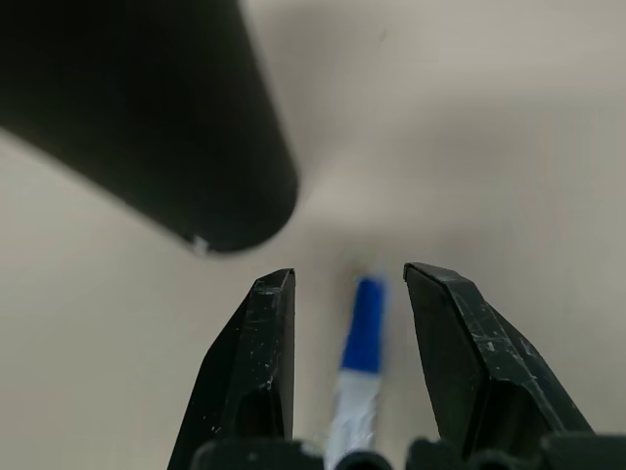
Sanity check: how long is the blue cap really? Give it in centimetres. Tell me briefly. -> Along its longest axis, the blue cap measures 3.2 centimetres.
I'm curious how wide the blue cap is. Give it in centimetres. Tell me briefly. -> In reality, the blue cap is 1.0 centimetres wide.
